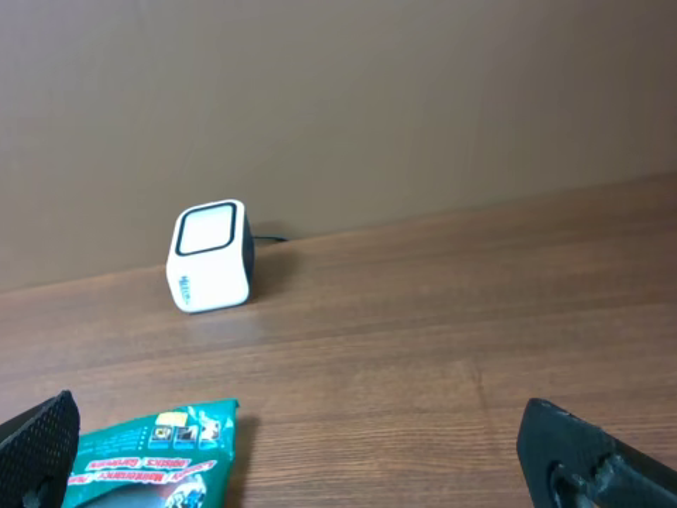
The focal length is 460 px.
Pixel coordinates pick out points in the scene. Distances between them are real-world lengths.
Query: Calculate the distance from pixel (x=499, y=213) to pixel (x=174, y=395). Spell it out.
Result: Seventeen inches.
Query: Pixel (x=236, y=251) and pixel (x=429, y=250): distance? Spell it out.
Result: Nine inches.
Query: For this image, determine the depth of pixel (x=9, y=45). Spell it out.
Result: Twenty-one inches.
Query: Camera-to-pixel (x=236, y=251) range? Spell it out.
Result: Twenty inches.
